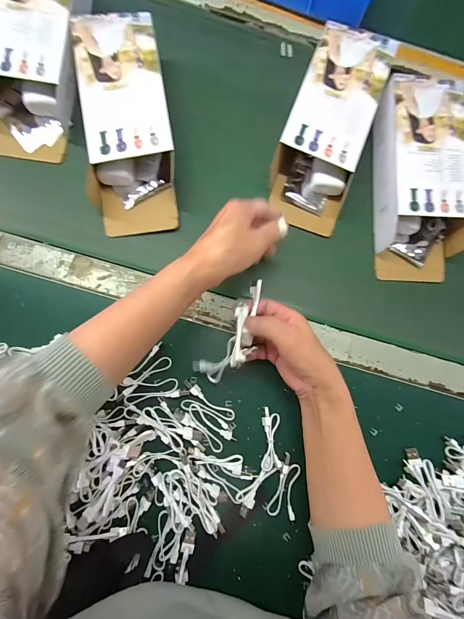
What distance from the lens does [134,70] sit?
0.390m

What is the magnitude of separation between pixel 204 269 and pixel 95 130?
0.237 m

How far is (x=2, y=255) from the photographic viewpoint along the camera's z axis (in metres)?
0.386

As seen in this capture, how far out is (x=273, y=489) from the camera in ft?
1.096

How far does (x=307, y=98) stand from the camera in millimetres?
397

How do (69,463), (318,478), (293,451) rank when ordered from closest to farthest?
(69,463)
(318,478)
(293,451)

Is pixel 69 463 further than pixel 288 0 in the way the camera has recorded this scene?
No

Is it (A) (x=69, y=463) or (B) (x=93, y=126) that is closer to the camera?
(A) (x=69, y=463)

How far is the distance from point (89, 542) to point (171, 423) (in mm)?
154

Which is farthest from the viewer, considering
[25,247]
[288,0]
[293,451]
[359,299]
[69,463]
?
[359,299]

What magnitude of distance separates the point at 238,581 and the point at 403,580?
182 mm

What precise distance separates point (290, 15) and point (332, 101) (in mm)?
193

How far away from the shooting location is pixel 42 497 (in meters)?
0.198

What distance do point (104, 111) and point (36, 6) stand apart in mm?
156

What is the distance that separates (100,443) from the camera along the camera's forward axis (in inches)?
12.63

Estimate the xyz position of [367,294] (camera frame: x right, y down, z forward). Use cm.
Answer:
(27.7, -2.2, 60.7)

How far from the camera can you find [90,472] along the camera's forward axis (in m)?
0.320

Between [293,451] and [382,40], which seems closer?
[293,451]

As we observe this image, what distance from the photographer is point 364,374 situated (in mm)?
374

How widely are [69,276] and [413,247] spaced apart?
1.497ft

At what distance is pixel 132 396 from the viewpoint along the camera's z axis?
0.346 metres

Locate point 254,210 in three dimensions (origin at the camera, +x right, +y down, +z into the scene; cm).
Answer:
(2.4, -9.9, 32.4)

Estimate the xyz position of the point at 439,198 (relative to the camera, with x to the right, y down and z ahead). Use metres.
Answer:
(0.256, -0.131, 0.378)
